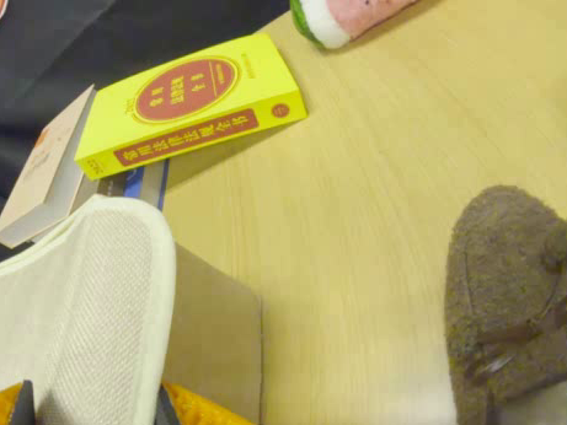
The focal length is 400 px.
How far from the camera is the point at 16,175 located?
0.845 metres

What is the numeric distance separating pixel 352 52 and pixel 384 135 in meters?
0.159

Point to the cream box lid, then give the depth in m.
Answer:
(70,342), 0.129 m

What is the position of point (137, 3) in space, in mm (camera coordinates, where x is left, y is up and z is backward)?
(228, 456, -613)

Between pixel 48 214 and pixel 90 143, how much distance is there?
0.386 feet

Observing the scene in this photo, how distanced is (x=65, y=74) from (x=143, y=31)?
207 millimetres

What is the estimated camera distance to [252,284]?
31.2 cm

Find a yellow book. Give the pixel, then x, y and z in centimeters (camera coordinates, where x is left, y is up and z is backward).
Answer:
[198,102], at (8.5, 13.5, -40.6)

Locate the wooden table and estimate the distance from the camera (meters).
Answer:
(364, 183), 0.318 meters

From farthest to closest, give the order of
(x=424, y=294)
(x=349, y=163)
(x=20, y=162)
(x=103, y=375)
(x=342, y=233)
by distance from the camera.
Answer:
(x=20, y=162), (x=349, y=163), (x=342, y=233), (x=424, y=294), (x=103, y=375)

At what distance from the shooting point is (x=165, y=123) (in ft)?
1.306

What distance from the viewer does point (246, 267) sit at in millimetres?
327

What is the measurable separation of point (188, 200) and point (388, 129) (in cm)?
22.8

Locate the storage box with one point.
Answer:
(217, 342)

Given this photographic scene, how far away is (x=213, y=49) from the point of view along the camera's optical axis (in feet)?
1.602

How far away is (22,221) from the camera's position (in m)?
0.429

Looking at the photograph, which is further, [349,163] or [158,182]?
[158,182]

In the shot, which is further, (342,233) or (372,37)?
(372,37)

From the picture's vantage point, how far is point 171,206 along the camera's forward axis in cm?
43.0

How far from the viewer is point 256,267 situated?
0.322m

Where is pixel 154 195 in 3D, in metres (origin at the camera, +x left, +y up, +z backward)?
(0.150, 0.023, -0.446)
